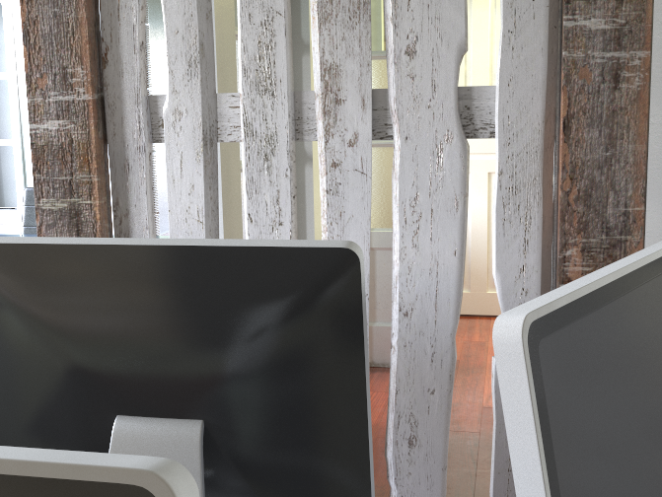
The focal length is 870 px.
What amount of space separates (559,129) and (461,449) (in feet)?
6.05

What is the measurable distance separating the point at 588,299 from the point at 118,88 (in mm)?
1687

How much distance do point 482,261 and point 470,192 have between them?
1.46 ft

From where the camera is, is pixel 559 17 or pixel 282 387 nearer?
pixel 282 387

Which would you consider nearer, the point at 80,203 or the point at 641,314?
the point at 641,314

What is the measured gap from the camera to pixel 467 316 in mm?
5623

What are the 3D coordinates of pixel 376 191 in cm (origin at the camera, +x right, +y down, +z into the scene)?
(23, -29, 443)

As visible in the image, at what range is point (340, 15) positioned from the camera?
2009 mm

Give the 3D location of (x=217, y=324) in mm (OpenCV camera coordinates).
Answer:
(-124, 83, 951)

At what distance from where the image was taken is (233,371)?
0.96 metres

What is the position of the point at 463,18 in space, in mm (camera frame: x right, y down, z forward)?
(295, -515, 1959)

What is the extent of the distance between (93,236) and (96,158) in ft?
0.64

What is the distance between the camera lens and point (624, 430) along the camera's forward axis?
716 millimetres

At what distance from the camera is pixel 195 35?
209cm

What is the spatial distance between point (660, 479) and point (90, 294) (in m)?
0.61

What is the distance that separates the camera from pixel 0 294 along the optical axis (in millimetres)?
1001

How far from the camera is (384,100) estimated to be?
6.70 ft

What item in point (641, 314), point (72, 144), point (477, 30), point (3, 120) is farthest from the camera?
point (3, 120)

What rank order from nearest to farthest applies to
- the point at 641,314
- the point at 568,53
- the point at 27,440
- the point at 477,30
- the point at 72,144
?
the point at 641,314
the point at 27,440
the point at 568,53
the point at 72,144
the point at 477,30

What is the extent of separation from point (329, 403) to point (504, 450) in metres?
1.25

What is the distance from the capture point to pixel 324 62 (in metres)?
2.04

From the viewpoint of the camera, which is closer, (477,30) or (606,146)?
(606,146)

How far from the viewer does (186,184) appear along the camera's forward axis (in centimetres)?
215
